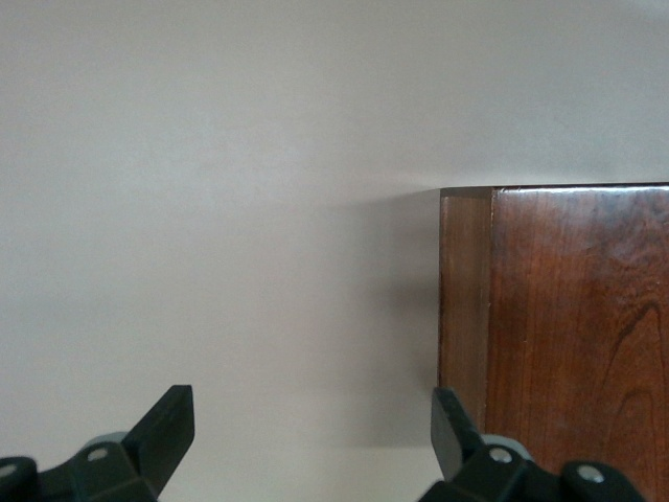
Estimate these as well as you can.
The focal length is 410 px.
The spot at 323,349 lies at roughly 62.5cm from the camera.
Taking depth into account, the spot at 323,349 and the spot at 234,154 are 32.0cm apart.
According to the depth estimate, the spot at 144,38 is 56.1cm from the camera.
